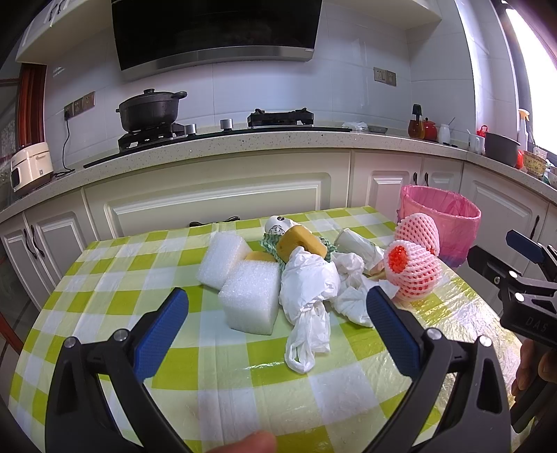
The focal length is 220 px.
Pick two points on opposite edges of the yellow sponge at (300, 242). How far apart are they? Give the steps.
Real size ~ 6.3 cm
Endpoints: (277, 245), (319, 240)
Size in the image = sqrt((319 - 277)**2 + (245 - 240)**2) = 42 px
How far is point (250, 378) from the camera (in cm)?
17.9
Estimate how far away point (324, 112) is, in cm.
98.2
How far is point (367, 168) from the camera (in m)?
0.55
